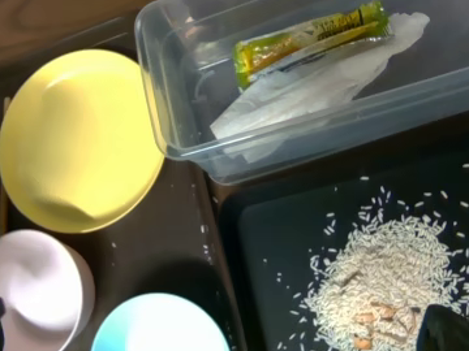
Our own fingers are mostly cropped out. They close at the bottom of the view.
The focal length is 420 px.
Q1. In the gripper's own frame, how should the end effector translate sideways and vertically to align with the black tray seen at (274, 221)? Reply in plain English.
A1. Aligning the claw with the black tray seen at (274, 221) in the tool frame takes 2.3 in to the right and 4.4 in down.

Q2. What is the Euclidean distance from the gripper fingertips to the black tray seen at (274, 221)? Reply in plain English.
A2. About 11.2 in from the black tray seen at (274, 221).

